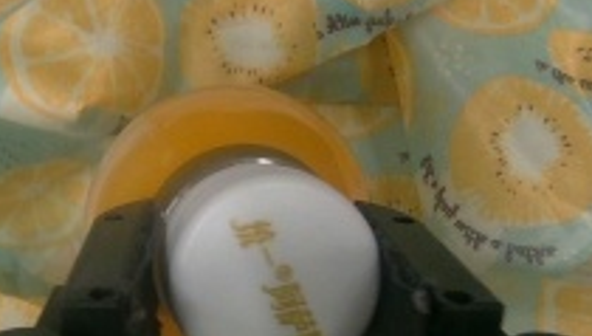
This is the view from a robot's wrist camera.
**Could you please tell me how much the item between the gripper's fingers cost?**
Sorry, the photo can't tell me that.

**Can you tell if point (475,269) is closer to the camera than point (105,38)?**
No

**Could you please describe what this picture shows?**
Black gripper fingers are on either side of a white cap with gold lettering, which tops an orange-looking container in front of a crinkled material printed with fruit slices.

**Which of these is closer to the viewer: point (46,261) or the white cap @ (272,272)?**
The white cap @ (272,272) is in front.

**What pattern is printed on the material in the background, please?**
It has yellow-orange fruit slices and dark lettering on a pale blue-green background.

